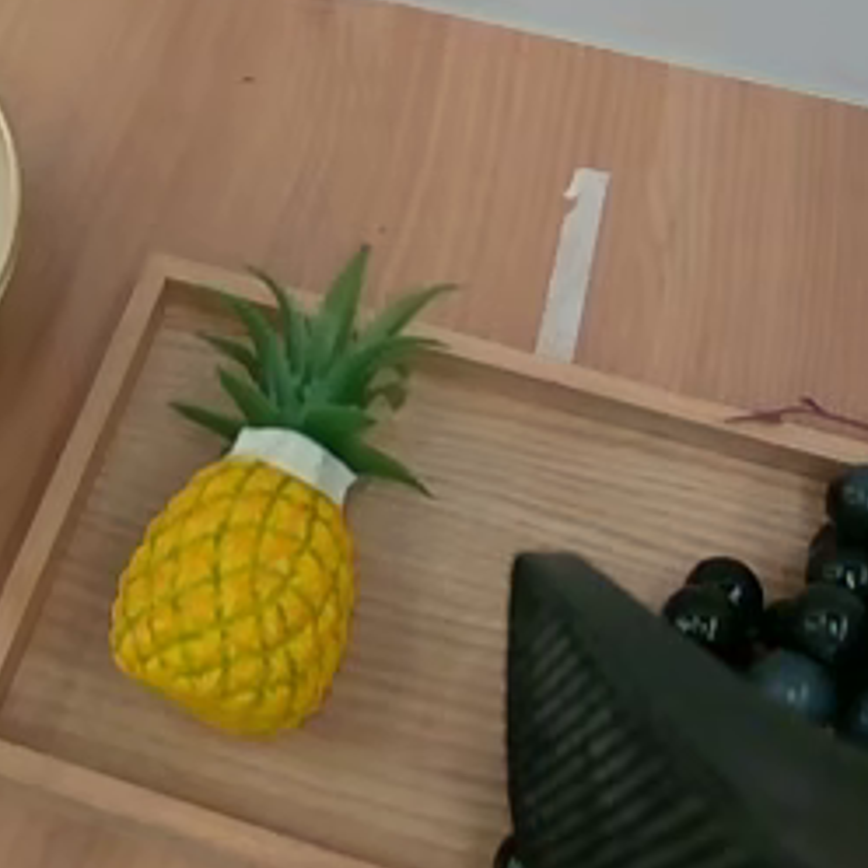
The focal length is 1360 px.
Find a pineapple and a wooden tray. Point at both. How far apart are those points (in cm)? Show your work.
Pineapple: at (232, 607), depth ≈ 32.1 cm
Wooden tray: at (372, 803), depth ≈ 34.9 cm
Difference in the image plane ≈ 6.8 cm
Depth difference = 34.9 - 32.1 = 2.8 cm
Distance = √(difference in the image plane² + depth difference²) = √(6.8² + 2.8²) = 7.4 cm
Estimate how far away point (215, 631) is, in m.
0.32
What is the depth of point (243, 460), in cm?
34.9
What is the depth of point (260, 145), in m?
0.48
